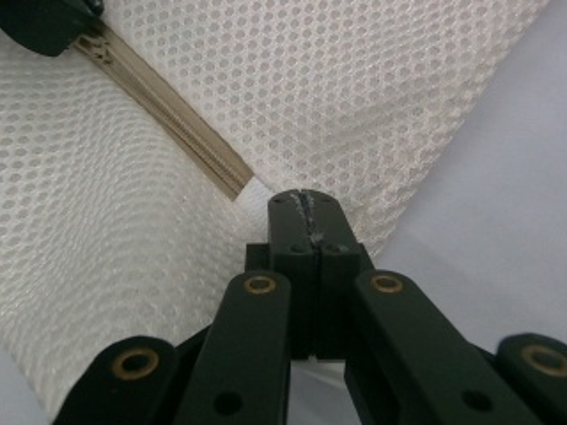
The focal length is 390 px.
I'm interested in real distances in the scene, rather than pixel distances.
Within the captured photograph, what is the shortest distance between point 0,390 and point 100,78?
99 millimetres

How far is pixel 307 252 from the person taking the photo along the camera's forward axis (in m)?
0.071

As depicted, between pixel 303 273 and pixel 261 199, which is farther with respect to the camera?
pixel 261 199

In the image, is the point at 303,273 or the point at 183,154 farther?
the point at 183,154

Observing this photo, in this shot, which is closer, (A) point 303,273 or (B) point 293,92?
(A) point 303,273

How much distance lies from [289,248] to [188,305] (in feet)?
0.112

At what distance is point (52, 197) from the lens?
0.349 ft

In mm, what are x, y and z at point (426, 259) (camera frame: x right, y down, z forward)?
(40, 13, 109)

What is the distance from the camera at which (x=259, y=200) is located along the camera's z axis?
4.17 inches

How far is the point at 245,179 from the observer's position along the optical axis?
109 millimetres

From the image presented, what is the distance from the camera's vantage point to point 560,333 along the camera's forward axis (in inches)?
3.85

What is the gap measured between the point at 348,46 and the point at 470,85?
3.6 cm

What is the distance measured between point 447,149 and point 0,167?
131 millimetres

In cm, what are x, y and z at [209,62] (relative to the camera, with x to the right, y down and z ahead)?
(-2.3, -4.6, 11.9)

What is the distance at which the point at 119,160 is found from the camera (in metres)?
0.113

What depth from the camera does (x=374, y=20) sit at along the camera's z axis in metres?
0.115

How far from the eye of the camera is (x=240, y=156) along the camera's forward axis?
0.112 metres

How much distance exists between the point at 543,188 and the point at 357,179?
58 millimetres

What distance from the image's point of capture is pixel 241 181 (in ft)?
0.357

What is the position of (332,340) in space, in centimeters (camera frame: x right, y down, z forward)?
(1.0, 2.5, 7.6)

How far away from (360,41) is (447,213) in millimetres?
57
